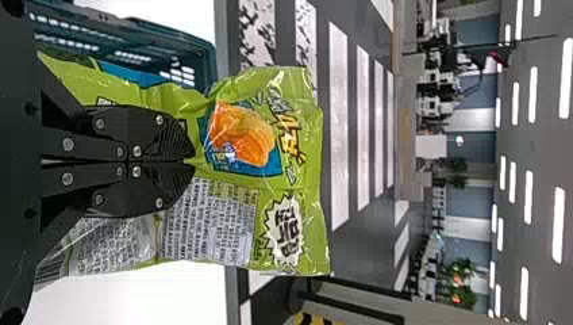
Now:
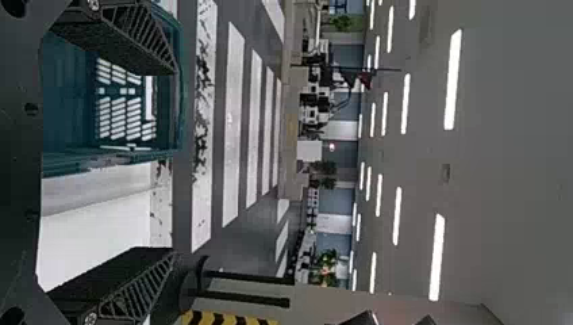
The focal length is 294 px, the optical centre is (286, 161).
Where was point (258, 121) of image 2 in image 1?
[368, 119]
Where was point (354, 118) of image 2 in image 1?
[489, 104]
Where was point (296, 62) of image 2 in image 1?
[410, 50]
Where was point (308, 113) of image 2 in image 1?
[428, 104]
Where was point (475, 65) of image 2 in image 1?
out of view
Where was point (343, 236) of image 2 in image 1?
[481, 243]
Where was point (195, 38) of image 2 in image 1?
[294, 45]
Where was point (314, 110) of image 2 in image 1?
[434, 101]
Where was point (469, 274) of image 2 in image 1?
out of view
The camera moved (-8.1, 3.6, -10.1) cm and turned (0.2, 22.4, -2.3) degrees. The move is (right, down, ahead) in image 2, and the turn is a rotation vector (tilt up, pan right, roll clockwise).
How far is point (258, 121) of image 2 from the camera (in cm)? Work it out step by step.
In image 1: (368, 119)
Lens distortion: small
Corrected for the turn = (368, 119) rotated by (-0.2, -22.4, 2.3) degrees = (252, 122)
Parallax in x = 252 - 258 = -6 px, too small to triangulate
Depth by eye: about 464.3 cm
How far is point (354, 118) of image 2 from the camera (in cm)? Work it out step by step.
In image 1: (489, 104)
Lens distortion: small
Corrected for the turn = (489, 104) rotated by (-0.2, -22.4, 2.3) degrees = (351, 119)
Parallax in x = 351 - 354 = -3 px, too small to triangulate
Depth by eye: about 1510.3 cm
